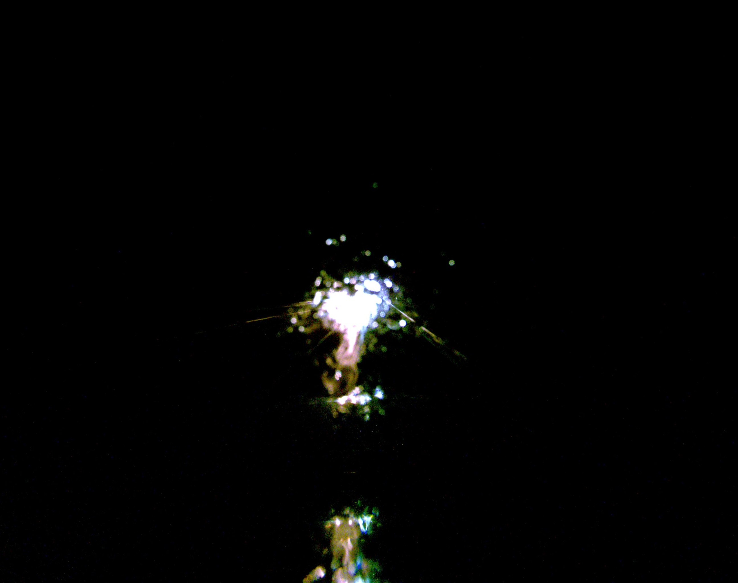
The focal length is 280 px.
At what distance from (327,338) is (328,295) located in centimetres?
3220

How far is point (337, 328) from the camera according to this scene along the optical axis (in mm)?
12290

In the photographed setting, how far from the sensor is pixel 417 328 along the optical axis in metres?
11.6

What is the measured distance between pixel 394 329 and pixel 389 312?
11.2 feet

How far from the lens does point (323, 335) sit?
9.87 m

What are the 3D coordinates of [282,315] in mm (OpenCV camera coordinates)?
(-6887, 1908, 20801)

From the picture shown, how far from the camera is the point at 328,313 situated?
35356 mm

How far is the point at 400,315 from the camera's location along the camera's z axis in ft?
59.9

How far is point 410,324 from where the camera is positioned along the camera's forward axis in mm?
13293

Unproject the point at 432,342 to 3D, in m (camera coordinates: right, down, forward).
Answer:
(1.80, 1.58, 8.47)

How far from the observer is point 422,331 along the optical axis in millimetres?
10549

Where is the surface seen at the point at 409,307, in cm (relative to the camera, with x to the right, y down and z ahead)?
(287, 142, 2230)

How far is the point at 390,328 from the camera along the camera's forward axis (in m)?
57.6

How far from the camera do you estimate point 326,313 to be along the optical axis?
35265mm
